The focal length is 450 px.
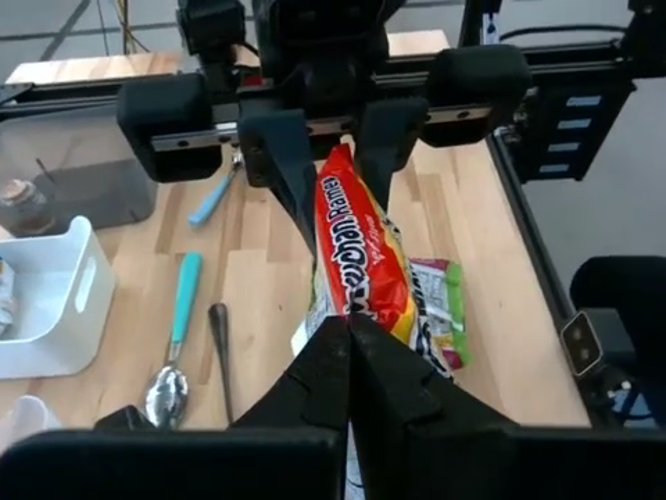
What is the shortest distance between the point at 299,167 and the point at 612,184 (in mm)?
1850

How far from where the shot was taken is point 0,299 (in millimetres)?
402

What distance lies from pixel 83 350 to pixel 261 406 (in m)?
0.41

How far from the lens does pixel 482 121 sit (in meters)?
0.24

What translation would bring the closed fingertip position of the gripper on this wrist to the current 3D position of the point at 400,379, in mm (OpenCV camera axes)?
(8, 1, -37)

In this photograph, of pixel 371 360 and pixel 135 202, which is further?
pixel 135 202

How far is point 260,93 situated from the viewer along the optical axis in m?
0.20

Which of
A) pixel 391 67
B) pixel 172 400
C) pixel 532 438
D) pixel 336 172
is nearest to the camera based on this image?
pixel 532 438

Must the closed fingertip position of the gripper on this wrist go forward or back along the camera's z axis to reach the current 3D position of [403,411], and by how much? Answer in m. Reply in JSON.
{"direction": "back", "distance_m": 0.046}

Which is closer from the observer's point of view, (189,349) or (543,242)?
(189,349)

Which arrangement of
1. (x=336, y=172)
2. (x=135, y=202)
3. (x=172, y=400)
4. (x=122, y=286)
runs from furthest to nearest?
(x=135, y=202) → (x=122, y=286) → (x=172, y=400) → (x=336, y=172)

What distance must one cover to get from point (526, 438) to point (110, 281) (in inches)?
19.34

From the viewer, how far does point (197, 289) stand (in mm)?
467

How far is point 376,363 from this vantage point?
0.08m

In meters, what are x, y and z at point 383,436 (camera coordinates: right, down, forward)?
(0.008, 0.030, 0.072)

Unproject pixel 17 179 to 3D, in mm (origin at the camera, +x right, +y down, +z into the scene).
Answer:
(-369, -82, 498)

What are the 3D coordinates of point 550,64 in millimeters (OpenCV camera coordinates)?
(317, -271, 679)

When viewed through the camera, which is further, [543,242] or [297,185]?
[543,242]

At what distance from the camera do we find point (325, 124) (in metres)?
0.22

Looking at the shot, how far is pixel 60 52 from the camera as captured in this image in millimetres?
2705

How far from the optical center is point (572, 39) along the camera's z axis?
2.398 feet

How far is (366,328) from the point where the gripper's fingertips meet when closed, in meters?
0.01

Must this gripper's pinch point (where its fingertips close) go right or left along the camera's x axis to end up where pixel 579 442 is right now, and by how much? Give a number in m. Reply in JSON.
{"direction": "right", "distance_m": 0.017}

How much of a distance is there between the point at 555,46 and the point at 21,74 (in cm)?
89.5

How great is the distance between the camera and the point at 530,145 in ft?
2.46

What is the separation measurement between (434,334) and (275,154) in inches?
10.05

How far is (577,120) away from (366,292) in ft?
2.38
